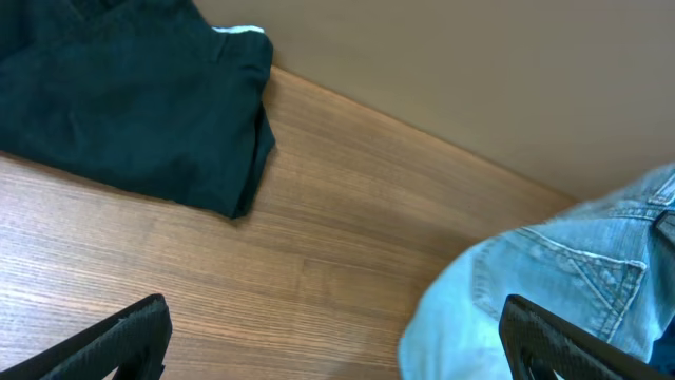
From where the camera is, is the spot at pixel 187,216 the more distant one compared to the spot at pixel 469,110?
No.

Depth check: which is nearer the camera, the spot at pixel 135,156 or the spot at pixel 489,189?
spot at pixel 135,156

i need the depth for the spot at pixel 567,74
Use meters. No need to be exact.
0.47

